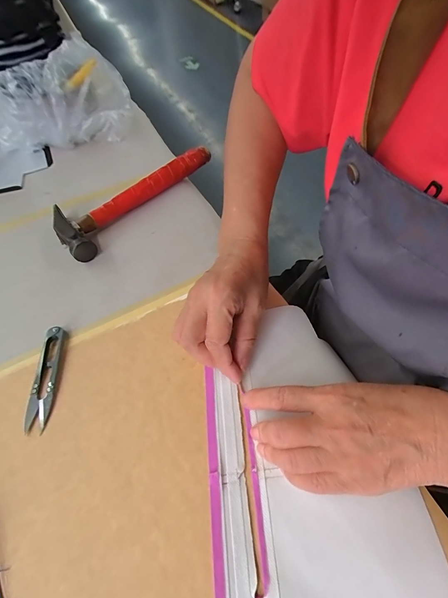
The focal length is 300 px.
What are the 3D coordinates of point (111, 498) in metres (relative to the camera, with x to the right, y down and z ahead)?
(-0.091, 0.163, 0.240)

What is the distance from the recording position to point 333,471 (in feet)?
0.646

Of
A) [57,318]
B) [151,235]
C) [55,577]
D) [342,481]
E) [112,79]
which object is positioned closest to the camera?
[342,481]

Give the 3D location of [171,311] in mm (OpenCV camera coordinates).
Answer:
(-57, 15, 336)

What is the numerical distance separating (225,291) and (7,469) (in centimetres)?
24.1

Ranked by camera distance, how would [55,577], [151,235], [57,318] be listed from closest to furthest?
[55,577], [57,318], [151,235]

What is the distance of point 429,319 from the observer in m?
0.197

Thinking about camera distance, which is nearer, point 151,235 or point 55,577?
point 55,577

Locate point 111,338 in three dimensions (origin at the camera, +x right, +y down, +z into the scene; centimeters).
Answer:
(-11.7, 4.3, 32.2)

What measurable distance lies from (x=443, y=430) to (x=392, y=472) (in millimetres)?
43

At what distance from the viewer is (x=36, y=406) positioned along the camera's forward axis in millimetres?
285

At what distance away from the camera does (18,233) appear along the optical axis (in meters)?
0.423

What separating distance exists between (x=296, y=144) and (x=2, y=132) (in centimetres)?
44.0

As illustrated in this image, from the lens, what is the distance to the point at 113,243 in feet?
1.299

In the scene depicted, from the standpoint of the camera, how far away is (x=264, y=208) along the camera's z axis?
32.8cm

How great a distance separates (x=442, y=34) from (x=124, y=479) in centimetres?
36.8

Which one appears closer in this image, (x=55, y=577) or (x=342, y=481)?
(x=342, y=481)

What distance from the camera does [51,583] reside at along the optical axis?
8.48 inches

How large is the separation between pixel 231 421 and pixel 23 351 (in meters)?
0.230

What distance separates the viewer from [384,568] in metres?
0.199

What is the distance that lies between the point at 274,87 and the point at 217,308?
0.749ft

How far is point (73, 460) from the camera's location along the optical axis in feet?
0.851
